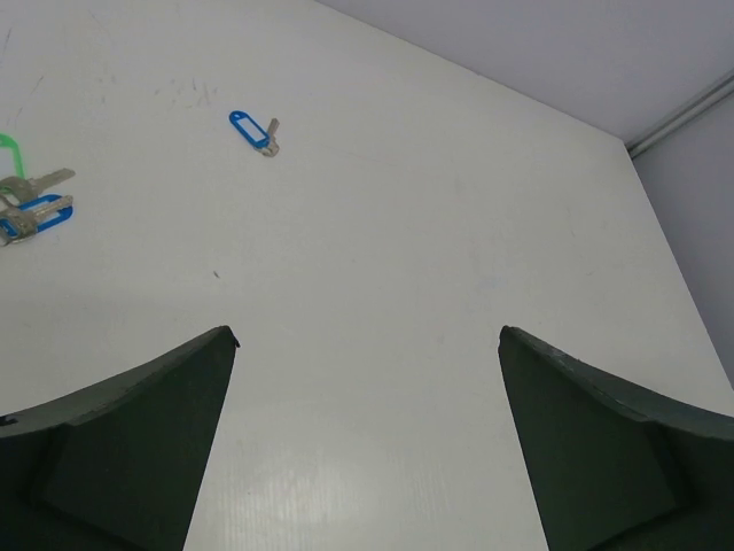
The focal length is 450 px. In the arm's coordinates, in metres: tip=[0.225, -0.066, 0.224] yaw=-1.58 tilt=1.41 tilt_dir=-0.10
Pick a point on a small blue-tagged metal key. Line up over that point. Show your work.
Small blue-tagged metal key: at (260, 138)
Spot straight below the gripper: (220, 436)
Gap right in the picture: about -0.007 m (measured parallel to the ground, though from here the point appears right of the landing spot)
Gap up in the picture: about 0.286 m
Picture right, in the arm's axes = (cos(yaw), sin(yaw)) = (cos(-1.58), sin(-1.58)) = (-0.009, -1.000)
Picture up, in the arm's axes = (-sin(yaw), cos(yaw)) = (1.000, -0.009)
Move = gap right * picture right + gap up * picture up = -0.007 * (-0.009, -1.000) + 0.286 * (1.000, -0.009) = (0.286, 0.004) m
New position = tip + move = (0.225, -0.066) + (0.286, 0.004) = (0.511, -0.062) m
Distance to move = sqrt(0.286^2 + 0.004^2) = 0.286 m
Lined up before moving (within 0.02 m)? 0.286 >= 0.02, so no
